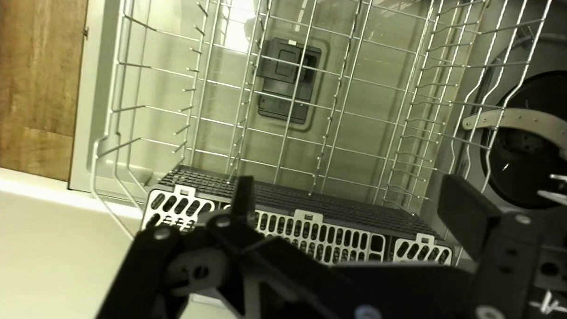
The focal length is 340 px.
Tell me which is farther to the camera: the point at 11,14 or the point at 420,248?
the point at 11,14

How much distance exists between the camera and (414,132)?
0.675 metres

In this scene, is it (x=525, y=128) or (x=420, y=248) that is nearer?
(x=420, y=248)

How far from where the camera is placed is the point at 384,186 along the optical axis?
2.271 ft

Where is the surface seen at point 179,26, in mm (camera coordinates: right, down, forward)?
(-187, -240, 618)

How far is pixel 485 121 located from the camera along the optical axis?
65.6cm

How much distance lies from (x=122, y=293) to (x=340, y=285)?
0.172 ft

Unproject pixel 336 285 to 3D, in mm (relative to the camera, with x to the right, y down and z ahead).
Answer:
(12, 29, 78)

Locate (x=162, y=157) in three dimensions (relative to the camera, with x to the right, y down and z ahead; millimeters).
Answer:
(-233, -4, 665)

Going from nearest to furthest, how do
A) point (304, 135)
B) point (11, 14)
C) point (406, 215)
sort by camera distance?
point (406, 215) → point (304, 135) → point (11, 14)

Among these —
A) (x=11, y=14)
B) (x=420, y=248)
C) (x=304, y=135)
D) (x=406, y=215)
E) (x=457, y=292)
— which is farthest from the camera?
(x=11, y=14)

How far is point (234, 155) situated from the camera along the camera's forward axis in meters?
0.671

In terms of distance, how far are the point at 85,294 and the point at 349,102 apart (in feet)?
1.758

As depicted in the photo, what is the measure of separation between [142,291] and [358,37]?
63.3cm

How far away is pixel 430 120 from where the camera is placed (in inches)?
26.09

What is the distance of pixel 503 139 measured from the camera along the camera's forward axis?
2.331ft

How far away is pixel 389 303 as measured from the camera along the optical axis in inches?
2.92

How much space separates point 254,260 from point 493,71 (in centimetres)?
72.2

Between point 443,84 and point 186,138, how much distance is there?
0.497 metres

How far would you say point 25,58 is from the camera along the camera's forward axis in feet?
2.493

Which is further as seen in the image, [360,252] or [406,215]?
[406,215]

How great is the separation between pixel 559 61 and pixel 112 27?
85.8 cm

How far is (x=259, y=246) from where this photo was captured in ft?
0.311
